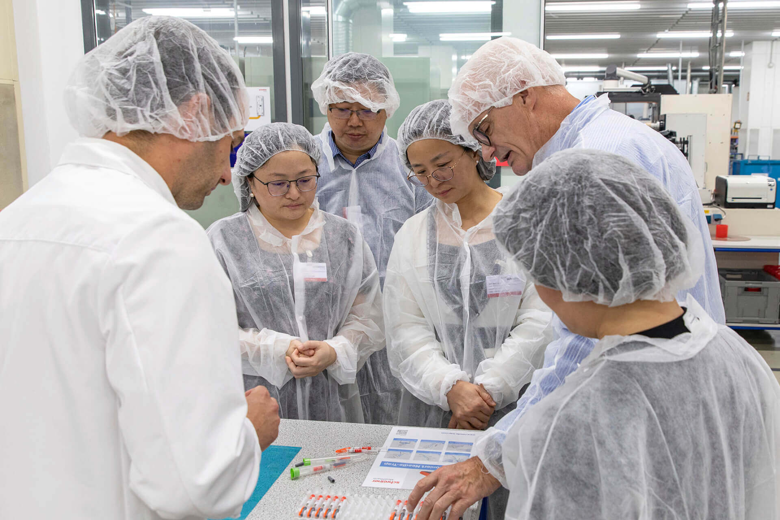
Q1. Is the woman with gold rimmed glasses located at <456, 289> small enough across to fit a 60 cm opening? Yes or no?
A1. yes

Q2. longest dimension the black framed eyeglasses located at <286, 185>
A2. ~16 cm

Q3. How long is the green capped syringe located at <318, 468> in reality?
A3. ~13 cm

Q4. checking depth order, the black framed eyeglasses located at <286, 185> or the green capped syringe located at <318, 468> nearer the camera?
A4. the green capped syringe

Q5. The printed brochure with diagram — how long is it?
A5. ~26 cm

